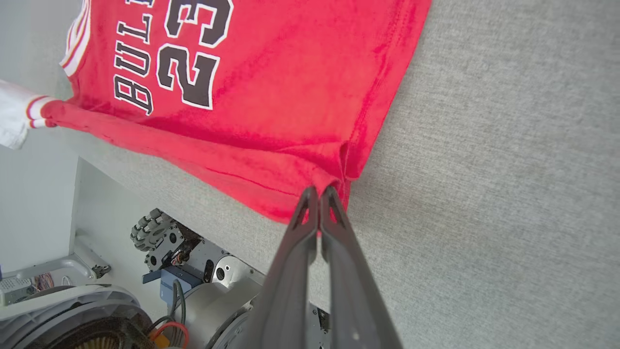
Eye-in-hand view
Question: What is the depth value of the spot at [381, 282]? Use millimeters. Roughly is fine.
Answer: 158 millimeters.

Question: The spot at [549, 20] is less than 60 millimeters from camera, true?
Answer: No.

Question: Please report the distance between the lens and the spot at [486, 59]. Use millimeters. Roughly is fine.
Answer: 122 millimeters.

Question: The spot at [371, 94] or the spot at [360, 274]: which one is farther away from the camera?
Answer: The spot at [371, 94].

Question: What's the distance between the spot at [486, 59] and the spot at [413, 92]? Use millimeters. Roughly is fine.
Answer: 38 millimeters.

